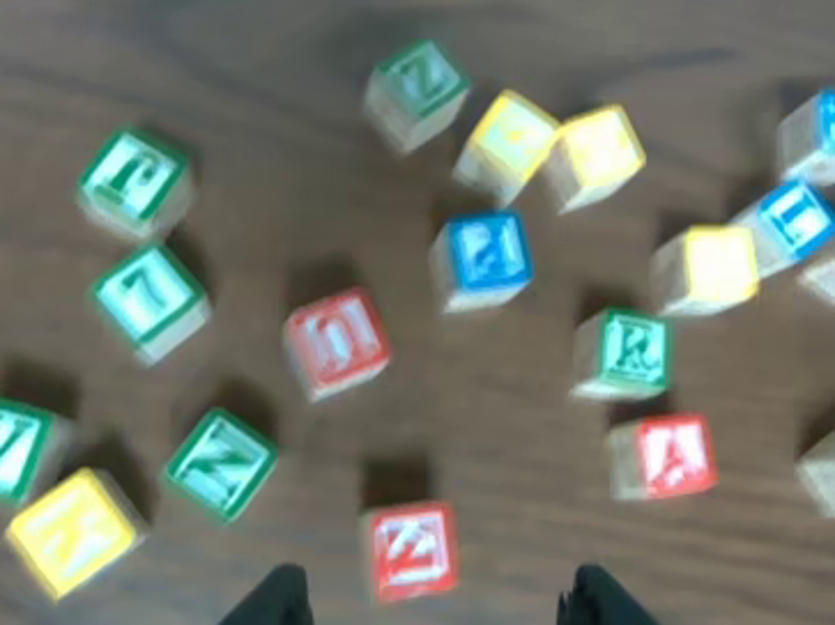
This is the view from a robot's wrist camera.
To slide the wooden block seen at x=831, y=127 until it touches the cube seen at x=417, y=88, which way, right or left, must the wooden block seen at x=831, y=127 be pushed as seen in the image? Left
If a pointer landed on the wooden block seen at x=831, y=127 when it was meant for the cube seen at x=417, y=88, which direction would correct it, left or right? Left
